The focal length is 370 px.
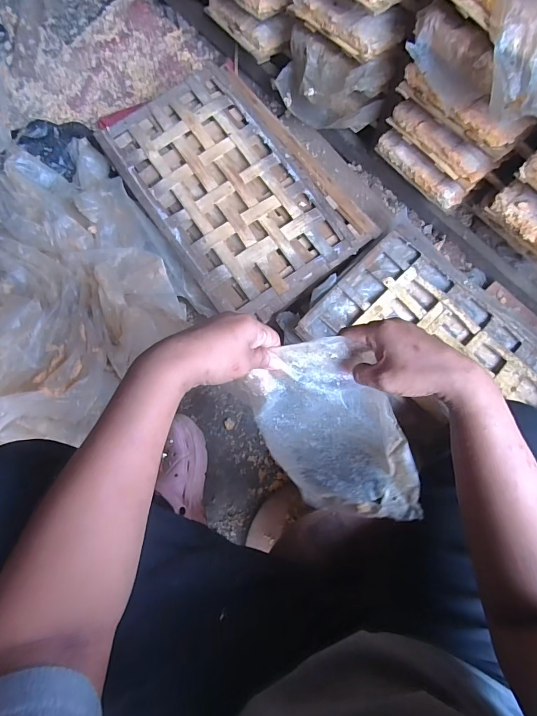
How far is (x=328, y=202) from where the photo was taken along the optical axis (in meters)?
0.807

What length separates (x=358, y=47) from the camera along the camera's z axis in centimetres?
70.6

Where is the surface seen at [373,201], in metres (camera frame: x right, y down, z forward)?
(0.260, -0.386, 0.919)

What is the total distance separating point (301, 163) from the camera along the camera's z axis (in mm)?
818

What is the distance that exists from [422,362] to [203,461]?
48.2 centimetres

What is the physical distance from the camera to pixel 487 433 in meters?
0.311

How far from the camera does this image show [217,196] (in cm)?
81.4

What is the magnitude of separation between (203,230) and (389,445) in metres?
0.593

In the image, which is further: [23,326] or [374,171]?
[374,171]

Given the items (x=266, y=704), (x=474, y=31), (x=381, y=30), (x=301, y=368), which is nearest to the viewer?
(x=266, y=704)

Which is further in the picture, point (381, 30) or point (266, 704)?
point (381, 30)

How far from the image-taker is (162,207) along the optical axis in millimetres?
829

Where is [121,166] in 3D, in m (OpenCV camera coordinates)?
(-0.328, -0.427, 0.831)

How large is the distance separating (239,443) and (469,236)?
729 mm

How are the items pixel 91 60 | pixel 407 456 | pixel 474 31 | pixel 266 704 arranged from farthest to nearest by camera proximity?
pixel 91 60 → pixel 474 31 → pixel 407 456 → pixel 266 704

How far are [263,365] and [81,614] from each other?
0.238 m

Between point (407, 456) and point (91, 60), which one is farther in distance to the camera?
point (91, 60)

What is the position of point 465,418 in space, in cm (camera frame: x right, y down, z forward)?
(16.9, 5.1, 31.8)

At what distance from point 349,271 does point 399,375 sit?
0.458 m

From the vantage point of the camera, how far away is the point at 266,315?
2.549 ft

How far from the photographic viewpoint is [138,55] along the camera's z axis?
1.070 m

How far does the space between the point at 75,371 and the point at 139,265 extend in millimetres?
245

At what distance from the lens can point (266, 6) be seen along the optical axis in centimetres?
80.9
